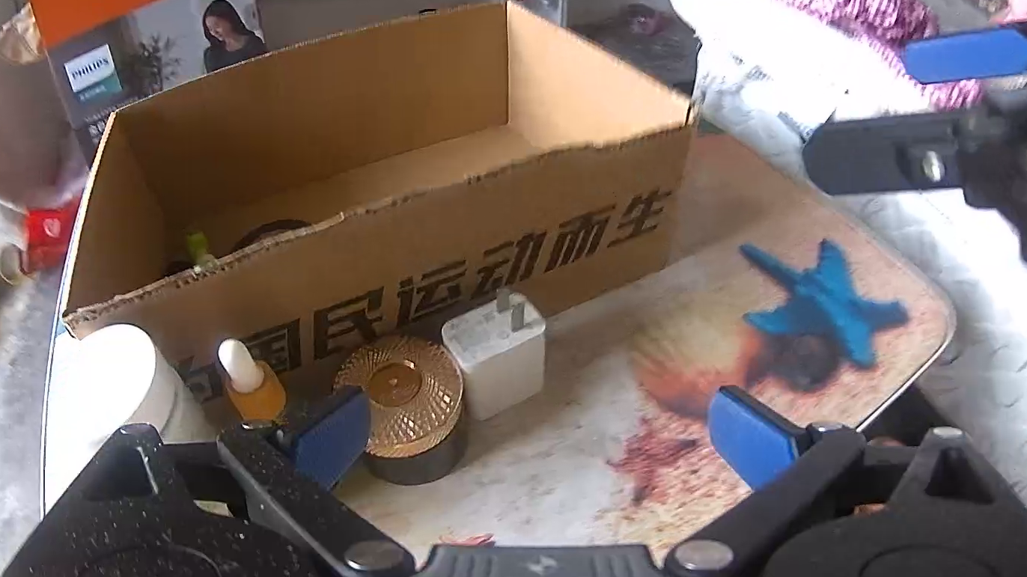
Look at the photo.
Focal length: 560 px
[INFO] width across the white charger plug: 4.1 cm
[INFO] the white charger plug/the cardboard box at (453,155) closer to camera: The white charger plug
